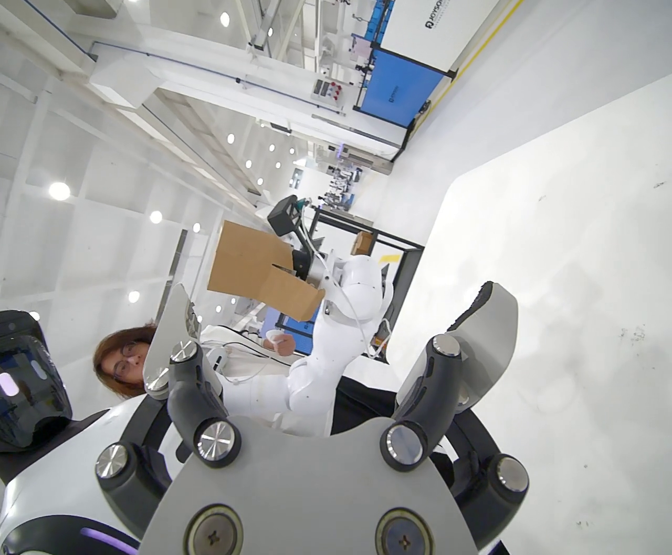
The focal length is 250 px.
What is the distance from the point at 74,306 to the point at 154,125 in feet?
9.01

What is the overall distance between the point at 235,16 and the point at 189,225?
363.6 cm

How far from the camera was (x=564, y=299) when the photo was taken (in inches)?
12.07

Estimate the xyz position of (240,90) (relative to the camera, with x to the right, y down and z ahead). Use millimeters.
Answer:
(-1102, -2479, 3411)

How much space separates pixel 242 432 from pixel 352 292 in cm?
35.7

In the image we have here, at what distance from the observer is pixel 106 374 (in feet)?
3.16

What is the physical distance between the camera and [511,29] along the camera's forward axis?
1933 mm

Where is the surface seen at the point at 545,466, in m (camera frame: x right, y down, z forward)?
(0.262, 0.226, 0.257)

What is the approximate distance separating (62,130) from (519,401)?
14.497 ft

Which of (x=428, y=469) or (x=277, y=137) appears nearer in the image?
(x=428, y=469)

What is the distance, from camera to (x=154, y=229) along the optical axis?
4341 millimetres

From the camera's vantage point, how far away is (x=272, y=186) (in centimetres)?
598.2

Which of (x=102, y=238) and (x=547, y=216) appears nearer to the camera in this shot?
(x=547, y=216)

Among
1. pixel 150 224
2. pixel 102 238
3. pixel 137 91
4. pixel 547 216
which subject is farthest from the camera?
pixel 150 224

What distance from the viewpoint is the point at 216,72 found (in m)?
3.28

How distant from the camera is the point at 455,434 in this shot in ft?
0.26

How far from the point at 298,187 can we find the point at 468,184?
5.57m

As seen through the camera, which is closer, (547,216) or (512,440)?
(512,440)

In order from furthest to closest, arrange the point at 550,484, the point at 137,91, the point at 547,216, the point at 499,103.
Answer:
the point at 137,91 → the point at 499,103 → the point at 547,216 → the point at 550,484

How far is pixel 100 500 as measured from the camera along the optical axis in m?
0.25

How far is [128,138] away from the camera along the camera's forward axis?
3.53 meters

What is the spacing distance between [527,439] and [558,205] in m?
0.34

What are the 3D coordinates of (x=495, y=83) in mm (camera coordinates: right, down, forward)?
(1519, -1596, 1992)
